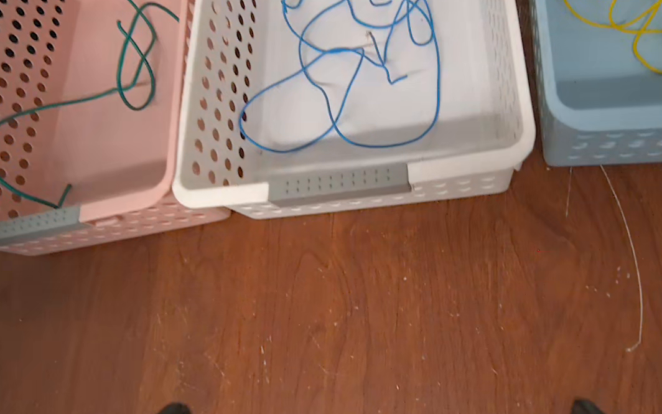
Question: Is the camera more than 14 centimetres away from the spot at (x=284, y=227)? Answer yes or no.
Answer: yes

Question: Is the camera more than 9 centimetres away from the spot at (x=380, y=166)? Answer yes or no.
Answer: yes

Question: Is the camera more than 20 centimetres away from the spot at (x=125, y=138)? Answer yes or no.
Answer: yes

